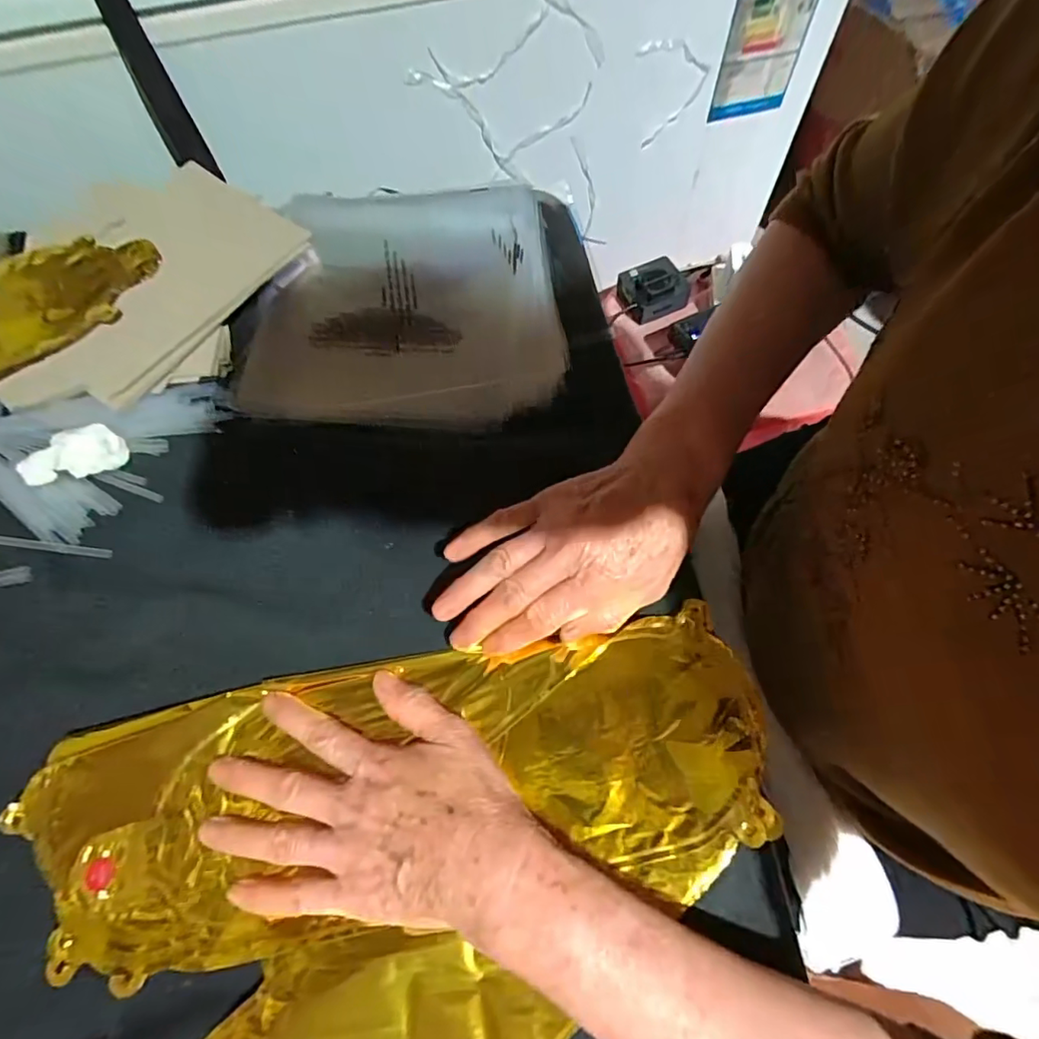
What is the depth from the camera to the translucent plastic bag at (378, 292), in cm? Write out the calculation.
Opposite edges: (241, 354), (569, 354)
Actual size parallel to the image plane ≈ 25.7 cm
Size in pixels = 569 - 241 = 328 px
Focal length ≈ 550 px
Distance = focal length × actual size / size in pixels = 550 × 25.7 / 328 = 43.1 cm
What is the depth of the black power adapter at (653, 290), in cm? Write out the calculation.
Opposite edges: (619, 302), (685, 277)
Actual size parallel to the image plane ≈ 9.7 cm
Size in pixels = √((685 - 619)² + (302 - 277)²) = 71 px
Distance = focal length × actual size / size in pixels = 550 × 9.7 / 71 = 75.1 cm
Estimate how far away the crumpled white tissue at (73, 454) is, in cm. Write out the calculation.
Opposite edges: (14, 469), (126, 441)
Actual size parallel to the image plane ≈ 8.2 cm
Size in pixels = √((126 - 14)² + (469 - 441)²) = 115 px
Distance = focal length × actual size / size in pixels = 550 × 8.2 / 115 = 39.2 cm
